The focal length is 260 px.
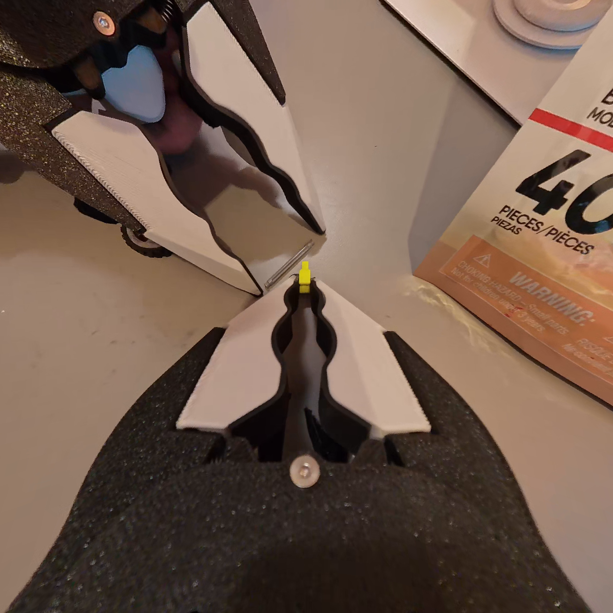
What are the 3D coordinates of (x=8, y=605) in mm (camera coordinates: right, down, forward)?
(-151, 151, 130)

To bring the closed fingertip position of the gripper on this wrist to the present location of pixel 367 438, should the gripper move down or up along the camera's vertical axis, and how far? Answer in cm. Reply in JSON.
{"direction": "down", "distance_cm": 4.9}

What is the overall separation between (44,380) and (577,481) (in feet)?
0.962

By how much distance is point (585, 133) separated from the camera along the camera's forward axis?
0.259 ft

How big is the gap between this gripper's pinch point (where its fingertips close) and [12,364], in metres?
0.188

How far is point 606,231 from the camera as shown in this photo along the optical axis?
8.8 centimetres

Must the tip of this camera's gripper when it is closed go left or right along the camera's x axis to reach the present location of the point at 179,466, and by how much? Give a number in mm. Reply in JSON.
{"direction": "left", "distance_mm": 28}

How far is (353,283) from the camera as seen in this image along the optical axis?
0.155m

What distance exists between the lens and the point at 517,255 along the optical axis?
10.6 centimetres

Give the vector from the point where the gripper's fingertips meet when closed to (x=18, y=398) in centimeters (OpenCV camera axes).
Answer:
(-17.1, 6.9, 0.0)

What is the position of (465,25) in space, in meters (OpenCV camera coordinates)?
(0.115, -0.204, 0.186)

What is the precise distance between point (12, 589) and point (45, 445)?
6.7cm

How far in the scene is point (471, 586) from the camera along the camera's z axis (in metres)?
0.038

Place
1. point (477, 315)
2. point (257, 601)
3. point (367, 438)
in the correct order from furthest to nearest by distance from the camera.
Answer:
point (477, 315)
point (367, 438)
point (257, 601)

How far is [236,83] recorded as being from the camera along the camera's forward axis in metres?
0.107

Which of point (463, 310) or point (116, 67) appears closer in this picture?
point (116, 67)

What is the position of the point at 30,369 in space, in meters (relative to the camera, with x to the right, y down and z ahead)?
(-0.167, 0.038, 0.156)

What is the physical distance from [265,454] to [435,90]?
0.261 metres

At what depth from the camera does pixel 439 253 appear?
13.1cm

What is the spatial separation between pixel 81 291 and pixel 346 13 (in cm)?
28.4

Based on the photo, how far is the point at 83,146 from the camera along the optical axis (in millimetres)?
93

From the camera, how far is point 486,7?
18.8 centimetres

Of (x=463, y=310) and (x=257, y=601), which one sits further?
(x=463, y=310)

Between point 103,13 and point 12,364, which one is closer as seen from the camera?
point 103,13

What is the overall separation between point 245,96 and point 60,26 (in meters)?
0.059

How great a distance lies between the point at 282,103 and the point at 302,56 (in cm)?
12.5

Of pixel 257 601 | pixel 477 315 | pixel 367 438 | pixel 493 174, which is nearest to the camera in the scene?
pixel 257 601
